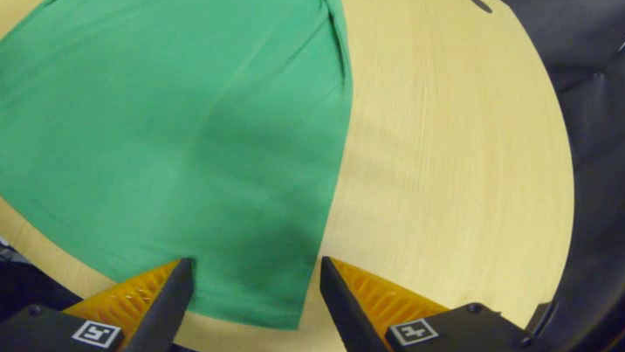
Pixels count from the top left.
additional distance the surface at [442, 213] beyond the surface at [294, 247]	3.1 centimetres
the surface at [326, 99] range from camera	19.5 centimetres
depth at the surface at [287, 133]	17.8 centimetres
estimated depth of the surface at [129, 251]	13.1 centimetres
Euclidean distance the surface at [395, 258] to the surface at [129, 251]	16.0 centimetres
